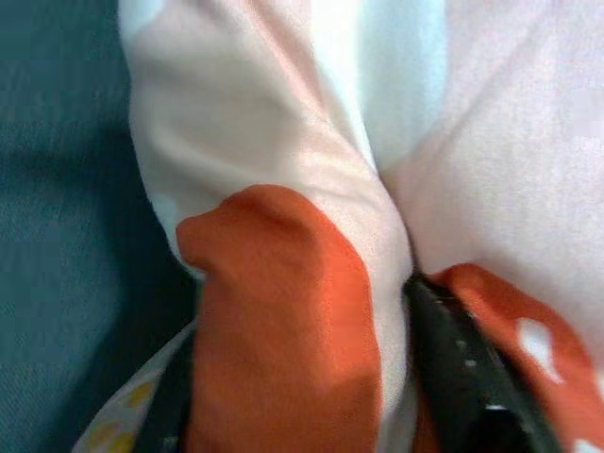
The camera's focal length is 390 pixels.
Query: Are the camera and the pillow at pixel column 311, row 310 separated by more than 1.4 inches? (yes/no)
Result: Yes.
Query: Please verify whether the lens is less than 6.4 inches from the spot at pixel column 292, row 301. (yes/no)
Result: Yes.
Query: Which is nearer in depth, the spot at pixel column 325, row 427 or the spot at pixel column 408, row 168?
Result: The spot at pixel column 325, row 427.
